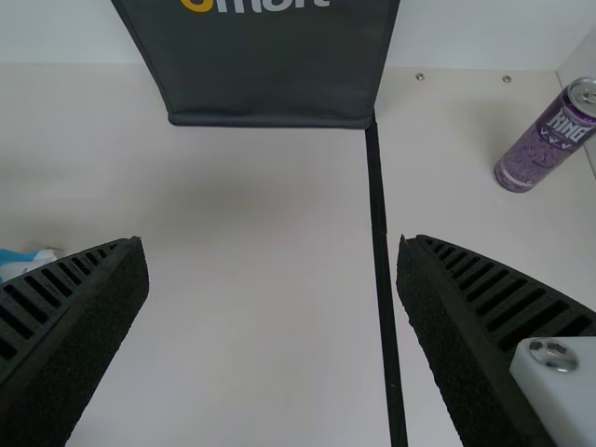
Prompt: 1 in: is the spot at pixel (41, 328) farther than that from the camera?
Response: yes

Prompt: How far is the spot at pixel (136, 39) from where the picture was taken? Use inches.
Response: roughly 16.4 in

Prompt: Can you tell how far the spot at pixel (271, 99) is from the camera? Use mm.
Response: roughly 496 mm

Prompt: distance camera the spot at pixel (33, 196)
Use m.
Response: roughly 0.488 m

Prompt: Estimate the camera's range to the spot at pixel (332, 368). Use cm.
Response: roughly 40.5 cm

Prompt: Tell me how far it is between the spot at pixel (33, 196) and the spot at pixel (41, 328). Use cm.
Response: roughly 51.9 cm

